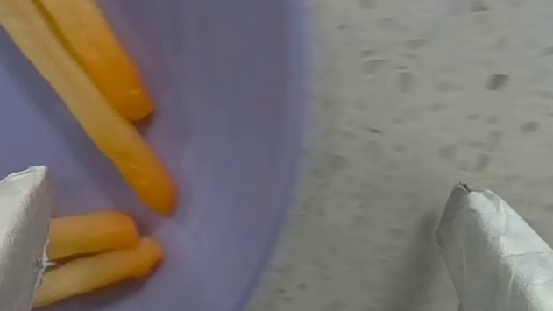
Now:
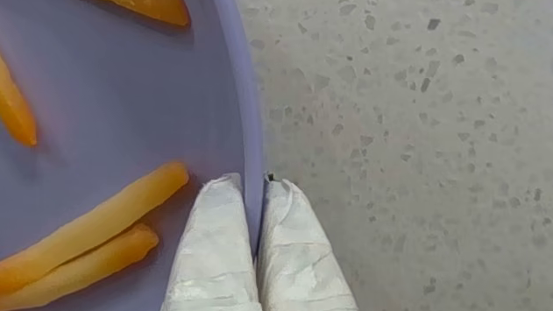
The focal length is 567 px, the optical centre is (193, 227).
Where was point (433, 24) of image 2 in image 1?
[497, 81]
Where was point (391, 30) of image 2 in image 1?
[436, 92]
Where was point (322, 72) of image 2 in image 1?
[337, 151]
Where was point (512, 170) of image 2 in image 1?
out of view
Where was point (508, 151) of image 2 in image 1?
out of view
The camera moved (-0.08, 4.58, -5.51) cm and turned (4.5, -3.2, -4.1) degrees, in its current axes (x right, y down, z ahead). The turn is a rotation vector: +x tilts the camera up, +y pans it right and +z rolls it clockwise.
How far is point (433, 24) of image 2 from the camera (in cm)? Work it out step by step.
In image 1: (497, 81)
Lens distortion: small
Corrected for the turn = (497, 81) rotated by (-4.5, 3.2, 4.1) degrees = (542, 147)
Shift in y = 147 − 24 = 123 px
Pixels from centre = 147 − 227 = -80 px
Depth = (focal length × move down − pixels from centre × move ahead) / shift = (567 × 4.58 − (-80) × (-5.51)) / 123 = (2596.86 − 440.8) / 123 = 2156.06 / 123 = 17.5 cm
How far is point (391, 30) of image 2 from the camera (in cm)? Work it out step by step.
In image 1: (436, 92)
Lens distortion: small
Corrected for the turn = (436, 92) rotated by (-4.5, 3.2, 4.1) degrees = (478, 154)
Shift in y = 154 − 30 = 124 px
Pixels from centre = 154 − 227 = -73 px
Depth = (focal length × move down − pixels from centre × move ahead) / shift = (567 × 4.58 − (-73) × (-5.51)) / 124 = (2596.86 − 402.23) / 124 = 2194.63 / 124 = 17.7 cm
